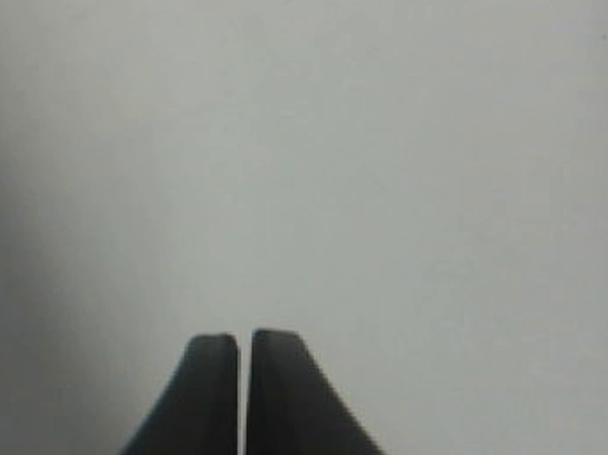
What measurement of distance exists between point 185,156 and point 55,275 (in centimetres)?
7.2

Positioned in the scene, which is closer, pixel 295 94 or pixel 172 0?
pixel 295 94

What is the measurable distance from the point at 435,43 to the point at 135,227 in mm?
124

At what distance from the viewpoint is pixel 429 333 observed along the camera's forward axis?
0.842ft

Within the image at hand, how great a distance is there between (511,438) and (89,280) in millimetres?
158

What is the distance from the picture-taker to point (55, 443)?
1.054 ft

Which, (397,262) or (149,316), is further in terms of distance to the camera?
(149,316)

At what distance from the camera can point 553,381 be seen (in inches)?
9.42

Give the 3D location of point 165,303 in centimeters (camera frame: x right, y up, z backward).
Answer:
(-4.8, -2.6, -30.4)

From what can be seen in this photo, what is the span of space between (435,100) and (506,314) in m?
0.07

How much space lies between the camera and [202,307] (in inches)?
11.65

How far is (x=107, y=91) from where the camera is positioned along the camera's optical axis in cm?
32.8

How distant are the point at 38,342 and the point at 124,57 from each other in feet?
0.37

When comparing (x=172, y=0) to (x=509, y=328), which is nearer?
(x=509, y=328)

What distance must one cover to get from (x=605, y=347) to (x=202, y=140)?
144 mm

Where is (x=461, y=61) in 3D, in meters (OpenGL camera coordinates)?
(0.046, 0.049, -0.260)

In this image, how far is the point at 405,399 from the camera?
258 mm

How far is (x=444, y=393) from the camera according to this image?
253 mm

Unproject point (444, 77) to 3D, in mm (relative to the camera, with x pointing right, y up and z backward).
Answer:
(41, 45, -263)

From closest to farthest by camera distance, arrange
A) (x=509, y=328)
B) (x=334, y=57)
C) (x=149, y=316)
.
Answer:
(x=509, y=328)
(x=334, y=57)
(x=149, y=316)

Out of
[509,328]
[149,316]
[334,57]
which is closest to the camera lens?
[509,328]

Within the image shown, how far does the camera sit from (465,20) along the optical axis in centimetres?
26.1

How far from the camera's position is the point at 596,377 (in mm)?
234
